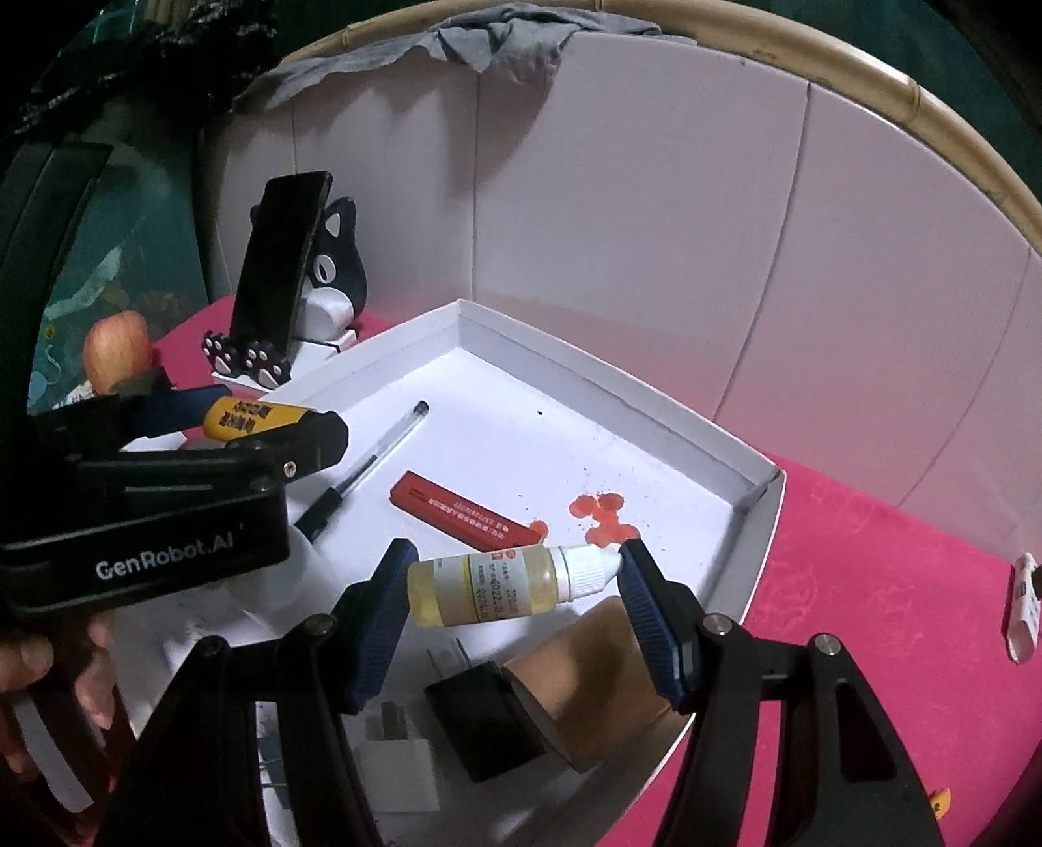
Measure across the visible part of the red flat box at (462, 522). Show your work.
Real span ≈ 1.9 cm
Endpoints: (455, 538), (472, 502)
Span in pixels = sqrt((472 - 455)^2 + (538 - 502)^2) = 40 px
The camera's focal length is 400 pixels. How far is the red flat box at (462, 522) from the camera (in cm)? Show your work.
Depth = focal length * real span / span in pixels = 400 * 1.9 / 40 = 19.0 cm
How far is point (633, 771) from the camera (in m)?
0.10
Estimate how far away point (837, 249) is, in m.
0.15
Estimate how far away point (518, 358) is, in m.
0.28
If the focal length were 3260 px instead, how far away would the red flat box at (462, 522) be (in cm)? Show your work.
Depth = focal length * real span / span in pixels = 3260 * 1.9 / 40 = 154.8 cm
